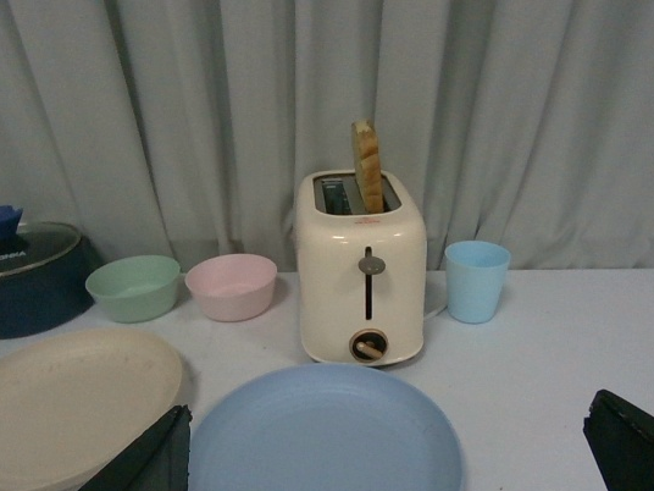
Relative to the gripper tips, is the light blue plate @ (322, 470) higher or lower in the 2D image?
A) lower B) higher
A
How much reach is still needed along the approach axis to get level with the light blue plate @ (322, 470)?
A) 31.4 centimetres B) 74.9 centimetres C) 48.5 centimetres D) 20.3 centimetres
D
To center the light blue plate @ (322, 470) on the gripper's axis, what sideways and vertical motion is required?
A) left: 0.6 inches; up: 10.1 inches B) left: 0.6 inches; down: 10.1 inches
B
